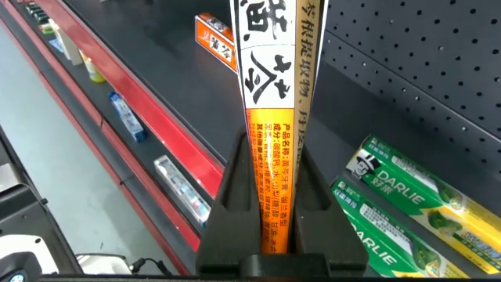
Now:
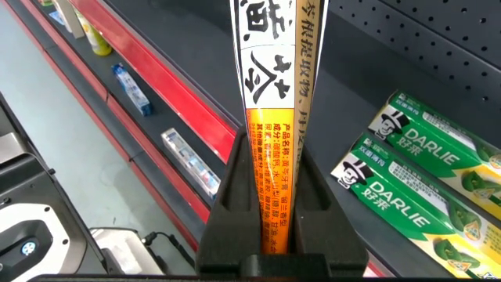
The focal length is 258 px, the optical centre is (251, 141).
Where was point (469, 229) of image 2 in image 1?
[430, 268]
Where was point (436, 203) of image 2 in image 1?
[401, 243]
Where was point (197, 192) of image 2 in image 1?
[187, 218]
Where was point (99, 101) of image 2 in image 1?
[93, 125]
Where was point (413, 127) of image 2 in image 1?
[384, 169]
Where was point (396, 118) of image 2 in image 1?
[369, 161]
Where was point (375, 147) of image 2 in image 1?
[348, 190]
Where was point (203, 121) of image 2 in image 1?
[194, 160]
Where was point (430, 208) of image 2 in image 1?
[396, 248]
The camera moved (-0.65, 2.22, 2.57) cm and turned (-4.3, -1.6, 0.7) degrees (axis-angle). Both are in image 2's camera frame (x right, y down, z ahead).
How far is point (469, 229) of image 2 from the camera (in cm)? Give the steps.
In image 1: (430, 268)
Lens distortion: small
With the camera's turn undone = (430, 268) rotated by (4.3, 1.6, -0.7) degrees = (436, 245)
Parallax in x = 436 - 469 = -33 px
Pixels from centre = 436 - 251 = 185 px
Depth = (focal length · move right - pixels from centre · move ahead) / parallax = (258 · (-0.65) - 185 · 2.57) / (-33) = (-167.7 - 475.45) / (-33) = -643.15 / (-33) = 19.5 cm
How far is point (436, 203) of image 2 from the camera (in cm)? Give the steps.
In image 1: (401, 243)
Lens distortion: small
With the camera's turn undone = (401, 243) rotated by (4.3, 1.6, -0.7) degrees = (408, 221)
Parallax in x = 408 - 436 = -28 px
Pixels from centre = 408 - 251 = 157 px
Depth = (focal length · move right - pixels from centre · move ahead) / parallax = (258 · (-0.65) - 157 · 2.57) / (-28) = (-167.7 - 403.49) / (-28) = -571.19 / (-28) = 20.4 cm
